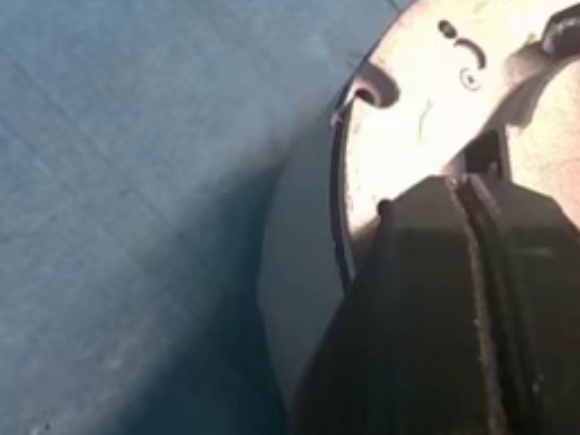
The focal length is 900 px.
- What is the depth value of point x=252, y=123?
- 14.8 cm
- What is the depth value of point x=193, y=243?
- 13.4 cm
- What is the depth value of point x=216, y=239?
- 13.6 cm
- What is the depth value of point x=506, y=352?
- 6.8 cm
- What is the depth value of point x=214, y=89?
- 14.8 cm
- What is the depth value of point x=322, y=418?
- 6.8 cm
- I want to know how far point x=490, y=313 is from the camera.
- 7.2 cm
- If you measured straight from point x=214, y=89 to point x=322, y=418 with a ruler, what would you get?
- 8.9 cm
